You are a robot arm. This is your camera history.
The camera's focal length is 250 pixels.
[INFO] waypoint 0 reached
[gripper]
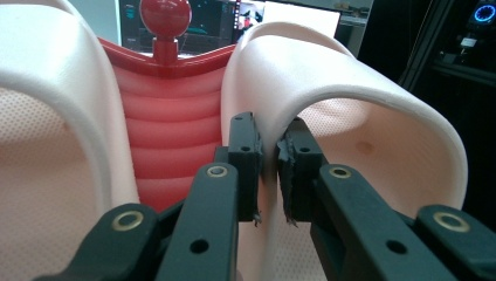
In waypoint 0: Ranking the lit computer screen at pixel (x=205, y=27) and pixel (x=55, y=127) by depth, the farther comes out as the lit computer screen at pixel (x=205, y=27).
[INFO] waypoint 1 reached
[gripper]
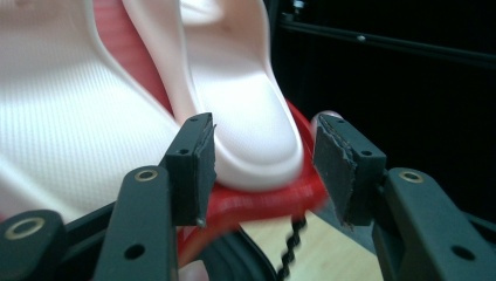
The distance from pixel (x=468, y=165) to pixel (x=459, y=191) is 11.8 cm.
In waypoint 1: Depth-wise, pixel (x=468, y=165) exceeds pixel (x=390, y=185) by 91.9 cm.
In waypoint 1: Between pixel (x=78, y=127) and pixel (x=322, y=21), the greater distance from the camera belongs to pixel (x=322, y=21).
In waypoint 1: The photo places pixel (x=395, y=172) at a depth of 7.6 cm.
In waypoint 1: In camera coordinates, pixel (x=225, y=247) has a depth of 35.2 cm.
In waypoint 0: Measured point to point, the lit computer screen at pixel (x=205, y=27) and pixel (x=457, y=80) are 137.4 cm apart.
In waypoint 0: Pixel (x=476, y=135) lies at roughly 95.9 cm from the camera.
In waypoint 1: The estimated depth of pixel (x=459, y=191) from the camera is 103.5 cm.
